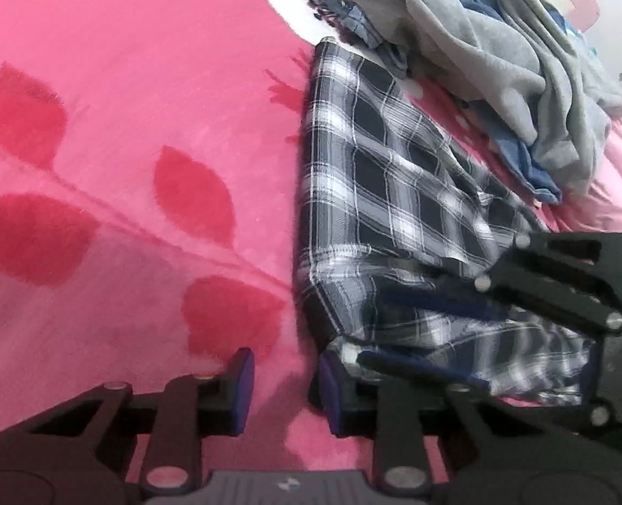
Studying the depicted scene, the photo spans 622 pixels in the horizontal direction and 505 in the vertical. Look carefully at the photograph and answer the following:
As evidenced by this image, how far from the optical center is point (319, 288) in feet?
0.668

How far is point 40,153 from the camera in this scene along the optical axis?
14.5 centimetres

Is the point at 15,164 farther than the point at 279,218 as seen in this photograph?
No

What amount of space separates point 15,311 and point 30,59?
5.13 inches

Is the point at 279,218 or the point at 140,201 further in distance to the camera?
the point at 279,218

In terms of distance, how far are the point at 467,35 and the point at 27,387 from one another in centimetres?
44.7

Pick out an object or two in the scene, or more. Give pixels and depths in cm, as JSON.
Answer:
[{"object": "checked garment", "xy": [381, 165], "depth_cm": 27.9}]

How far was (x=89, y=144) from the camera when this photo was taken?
0.163 metres

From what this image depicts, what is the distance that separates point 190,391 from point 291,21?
1.090 ft

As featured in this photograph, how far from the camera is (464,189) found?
1.179 ft

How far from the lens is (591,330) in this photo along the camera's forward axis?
0.125 meters

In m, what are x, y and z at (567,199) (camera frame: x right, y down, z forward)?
(0.417, -0.086, 0.563)

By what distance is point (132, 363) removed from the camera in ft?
0.462

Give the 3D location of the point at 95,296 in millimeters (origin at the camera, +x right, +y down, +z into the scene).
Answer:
(-83, 17, 141)

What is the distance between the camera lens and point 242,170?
0.217 metres

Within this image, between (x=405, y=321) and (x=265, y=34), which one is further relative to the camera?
(x=265, y=34)

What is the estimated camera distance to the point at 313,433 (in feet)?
0.592

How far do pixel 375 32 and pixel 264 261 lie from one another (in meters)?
0.295
